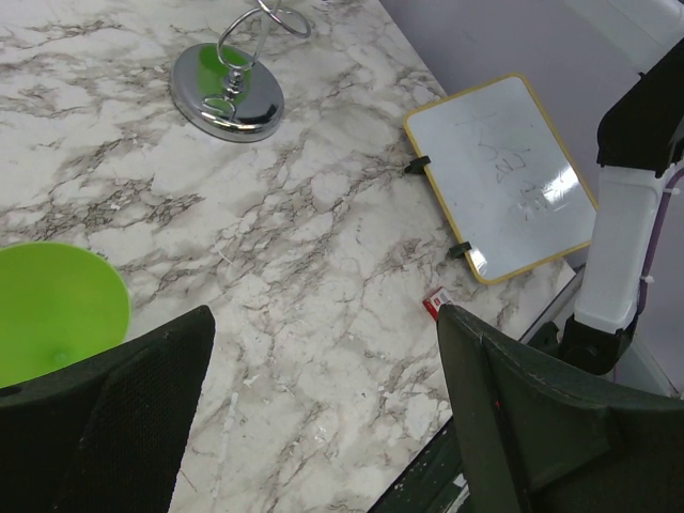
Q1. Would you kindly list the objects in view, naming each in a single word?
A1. Table, bowl, stand, whiteboard, robot, gripper

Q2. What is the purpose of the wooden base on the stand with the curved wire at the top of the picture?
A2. The base is shiny metal, not wood; it appears to support the stand.

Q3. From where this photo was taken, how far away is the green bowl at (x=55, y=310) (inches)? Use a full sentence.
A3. From the look of it, the green bowl at (x=55, y=310) is 11.2 in from the camera.

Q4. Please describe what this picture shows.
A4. The picture shows a marble-patterned tabletop with a green bowl-like object, a chrome stand, a yellow-edged whiteboard and part of a robot arm, with dark gripper fingers in the foreground.

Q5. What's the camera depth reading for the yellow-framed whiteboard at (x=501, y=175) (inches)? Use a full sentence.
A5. Measured from the camera, the yellow-framed whiteboard at (x=501, y=175) is 25.0 in away.

